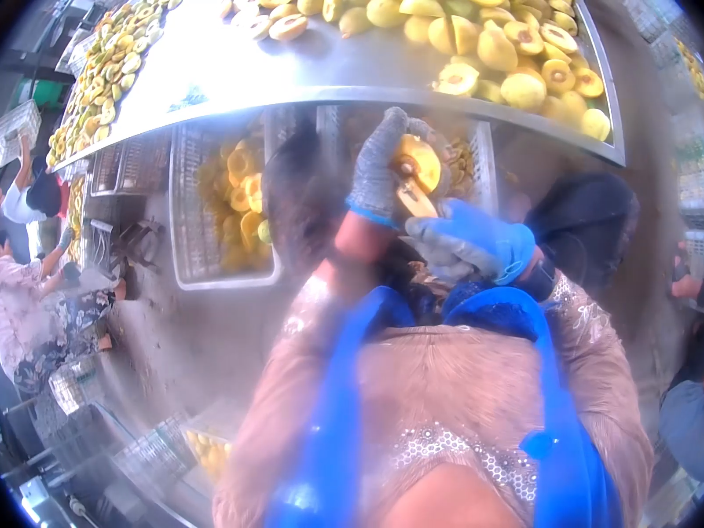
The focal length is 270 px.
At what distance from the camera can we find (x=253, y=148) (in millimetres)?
643

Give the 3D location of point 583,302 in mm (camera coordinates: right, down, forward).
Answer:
(266, 42, 224)

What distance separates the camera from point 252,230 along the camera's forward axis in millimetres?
694

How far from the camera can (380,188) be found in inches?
9.96

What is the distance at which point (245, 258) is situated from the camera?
797 millimetres

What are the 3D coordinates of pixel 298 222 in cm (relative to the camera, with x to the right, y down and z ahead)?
(-7.6, -5.9, 37.8)

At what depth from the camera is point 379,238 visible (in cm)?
29.1

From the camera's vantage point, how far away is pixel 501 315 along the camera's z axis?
0.815 ft

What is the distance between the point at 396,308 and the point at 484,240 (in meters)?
0.124

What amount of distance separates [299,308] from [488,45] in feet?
1.441

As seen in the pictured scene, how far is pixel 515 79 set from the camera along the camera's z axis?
9.81 inches

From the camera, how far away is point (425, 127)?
0.226 m

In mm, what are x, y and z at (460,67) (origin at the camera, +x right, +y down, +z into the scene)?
(154, -286, 291)

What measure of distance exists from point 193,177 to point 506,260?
32.76 inches

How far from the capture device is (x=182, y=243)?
0.658 m
